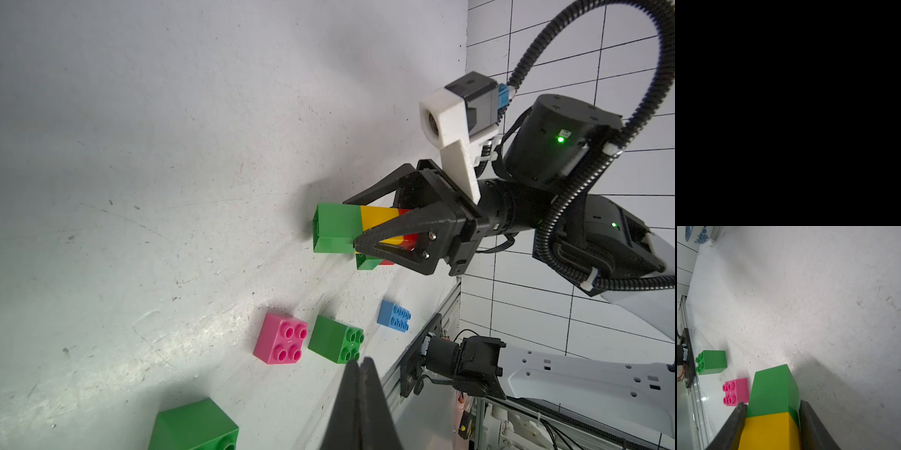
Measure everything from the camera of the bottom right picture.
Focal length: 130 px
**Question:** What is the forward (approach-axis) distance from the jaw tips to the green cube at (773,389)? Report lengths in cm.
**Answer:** Approximately 0.5 cm.

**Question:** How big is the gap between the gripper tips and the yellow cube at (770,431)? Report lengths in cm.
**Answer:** Approximately 2.3 cm.

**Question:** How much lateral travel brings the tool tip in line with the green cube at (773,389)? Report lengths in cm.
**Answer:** Left 0.1 cm.

